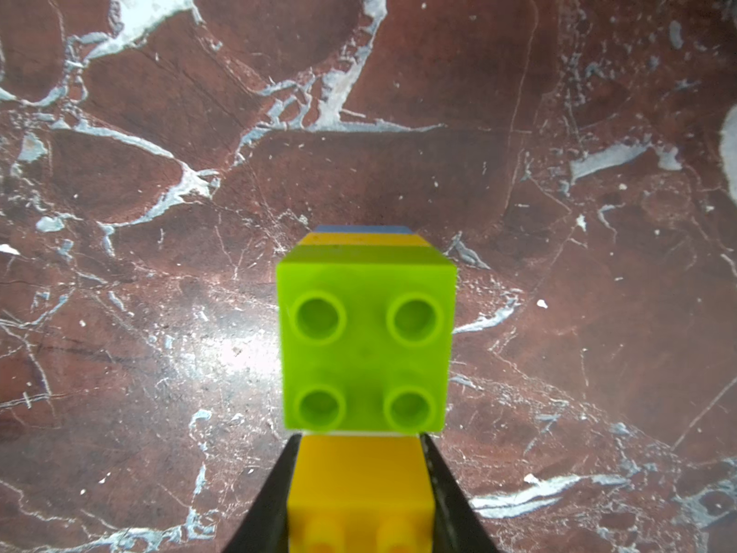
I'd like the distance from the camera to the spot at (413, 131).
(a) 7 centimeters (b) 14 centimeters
(b)
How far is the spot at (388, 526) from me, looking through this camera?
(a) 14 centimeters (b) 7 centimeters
(b)
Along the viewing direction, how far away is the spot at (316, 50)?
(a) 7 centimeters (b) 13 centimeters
(b)
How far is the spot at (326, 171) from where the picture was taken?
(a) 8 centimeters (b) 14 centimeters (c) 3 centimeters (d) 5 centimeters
(b)
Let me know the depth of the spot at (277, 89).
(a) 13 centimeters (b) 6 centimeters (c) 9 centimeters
(a)
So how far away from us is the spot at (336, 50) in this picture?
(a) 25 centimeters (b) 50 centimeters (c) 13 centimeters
(c)
